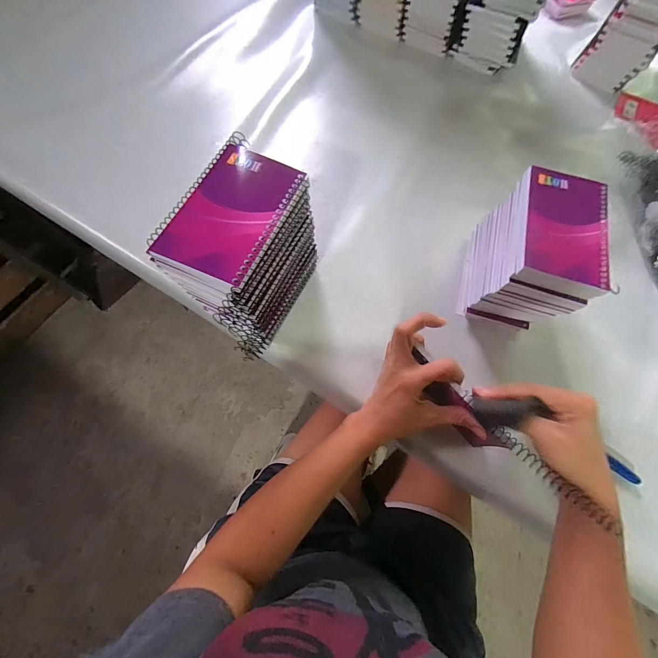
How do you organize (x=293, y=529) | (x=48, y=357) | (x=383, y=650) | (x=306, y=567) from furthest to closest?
(x=48, y=357) > (x=306, y=567) > (x=293, y=529) > (x=383, y=650)

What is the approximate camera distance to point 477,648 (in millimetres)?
409

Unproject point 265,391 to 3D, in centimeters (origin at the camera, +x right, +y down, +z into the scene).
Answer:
(-22.7, 22.3, 113.6)

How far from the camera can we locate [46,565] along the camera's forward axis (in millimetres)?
924

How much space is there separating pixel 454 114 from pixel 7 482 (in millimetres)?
1630

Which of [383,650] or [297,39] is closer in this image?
[383,650]

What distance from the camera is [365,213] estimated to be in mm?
468

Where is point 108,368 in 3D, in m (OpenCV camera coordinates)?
(-0.771, 0.137, 1.108)

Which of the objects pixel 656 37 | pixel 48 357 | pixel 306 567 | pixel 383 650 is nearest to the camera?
pixel 383 650

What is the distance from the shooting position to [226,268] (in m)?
0.25

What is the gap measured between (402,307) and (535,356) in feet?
0.58

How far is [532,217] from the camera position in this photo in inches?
12.31

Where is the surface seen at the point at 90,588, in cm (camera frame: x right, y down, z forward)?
(-69.9, 75.9, 92.8)

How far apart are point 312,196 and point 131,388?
0.99 metres

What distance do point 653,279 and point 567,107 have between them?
334 millimetres

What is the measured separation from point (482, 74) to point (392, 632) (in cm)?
81.1

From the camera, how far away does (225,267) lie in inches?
9.86

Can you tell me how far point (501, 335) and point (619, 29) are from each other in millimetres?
551

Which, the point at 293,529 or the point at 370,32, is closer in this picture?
the point at 293,529

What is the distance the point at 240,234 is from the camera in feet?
0.87

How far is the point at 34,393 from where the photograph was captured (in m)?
1.23

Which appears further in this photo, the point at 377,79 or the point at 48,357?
the point at 48,357

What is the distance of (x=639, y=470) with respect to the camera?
1.166ft
